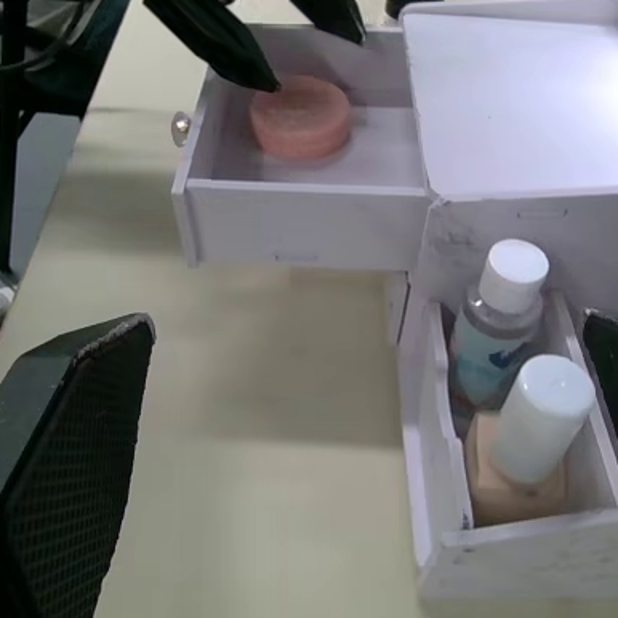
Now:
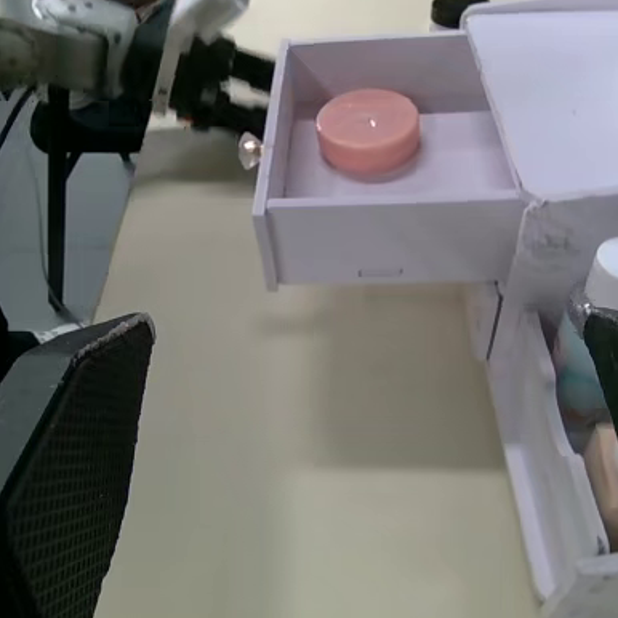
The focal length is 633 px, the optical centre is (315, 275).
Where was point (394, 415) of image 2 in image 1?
[305, 393]
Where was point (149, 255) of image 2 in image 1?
[82, 224]
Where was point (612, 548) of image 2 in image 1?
[476, 523]
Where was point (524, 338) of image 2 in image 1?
[426, 327]
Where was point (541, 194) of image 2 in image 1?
[445, 194]
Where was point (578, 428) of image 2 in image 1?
[466, 414]
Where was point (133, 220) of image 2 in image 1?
[69, 187]
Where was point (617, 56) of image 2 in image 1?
[537, 66]
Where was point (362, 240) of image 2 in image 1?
[277, 225]
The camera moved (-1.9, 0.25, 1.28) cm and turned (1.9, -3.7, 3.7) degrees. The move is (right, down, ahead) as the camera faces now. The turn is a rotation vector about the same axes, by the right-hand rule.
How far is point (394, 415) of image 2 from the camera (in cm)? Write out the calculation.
Match in image 1: (305, 393)
Lens distortion: small
With the camera's turn undone = (305, 393) rotated by (-1.9, 3.7, -3.7) degrees = (354, 414)
Shift in x = 354 - 394 = -40 px
Pixels from centre = 354 - 315 = 39 px
Depth = (focal length × move right - pixels from centre × move ahead) / shift = (633 × (-1.9) - 39 × 1.28) / (-40) = (-1202.7 - 49.92) / (-40) = -1252.62 / (-40) = 31.3 cm
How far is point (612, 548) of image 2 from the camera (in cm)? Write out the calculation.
Match in image 1: (476, 523)
Lens distortion: small
With the camera's turn undone = (476, 523) rotated by (-1.9, 3.7, -3.7) degrees = (540, 540)
Shift in x = 540 - 612 = -72 px
Pixels from centre = 540 - 315 = 225 px
Depth = (focal length × move right - pixels from centre × move ahead) / shift = (633 × (-1.9) - 225 × 1.28) / (-72) = (-1202.7 - 288) / (-72) = -1490.7 / (-72) = 20.7 cm
